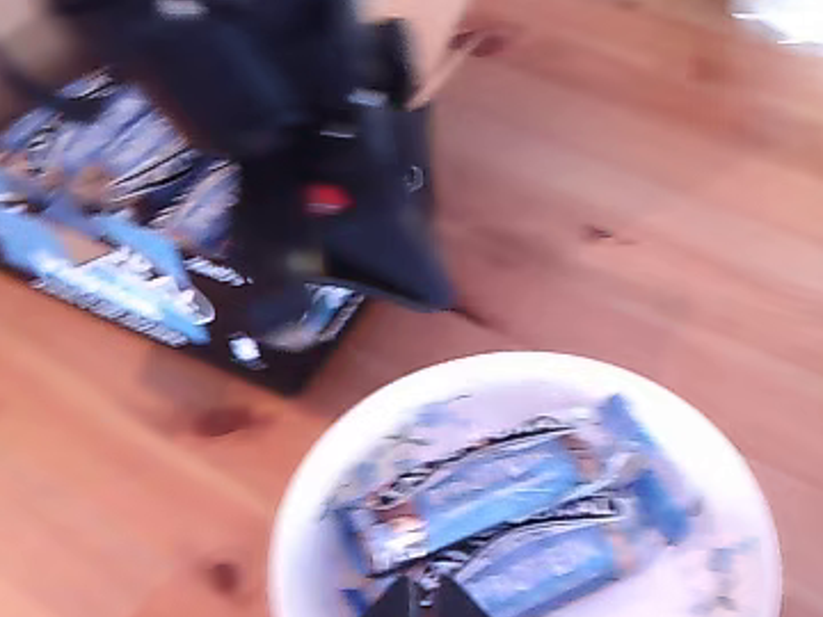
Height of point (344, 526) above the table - 2.0 centimeters
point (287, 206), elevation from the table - 22.1 centimeters
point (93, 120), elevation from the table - 6.4 centimeters
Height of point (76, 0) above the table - 27.4 centimeters
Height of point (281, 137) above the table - 23.4 centimeters
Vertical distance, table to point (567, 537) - 2.9 centimeters
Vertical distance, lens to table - 39.4 centimeters
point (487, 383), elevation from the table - 2.9 centimeters
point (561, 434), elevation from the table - 3.4 centimeters
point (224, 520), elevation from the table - 0.0 centimeters
